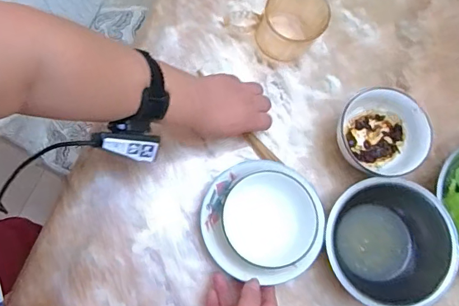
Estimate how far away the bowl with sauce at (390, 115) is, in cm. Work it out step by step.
Opposite edges: (336, 132), (432, 132)
Real span ≈ 12.4 cm
Apparent span = 432 - 336 = 96 px
Focal length ≈ 430 px
Distance = focal length * real span / apparent span = 430 * 12.4 / 96 = 55.5 cm
